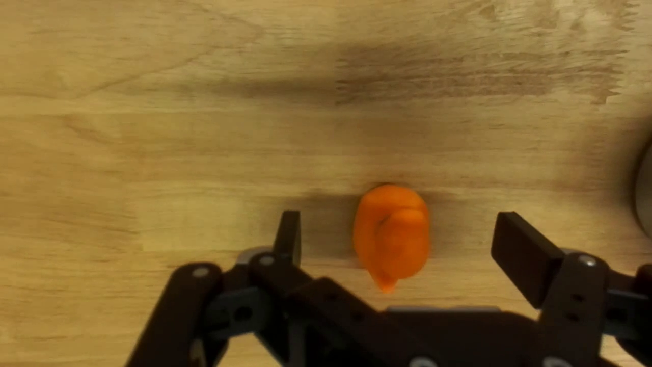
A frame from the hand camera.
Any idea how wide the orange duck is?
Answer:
Approximately 4 centimetres.
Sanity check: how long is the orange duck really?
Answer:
Approximately 5 centimetres.
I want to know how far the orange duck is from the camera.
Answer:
Approximately 17 centimetres.
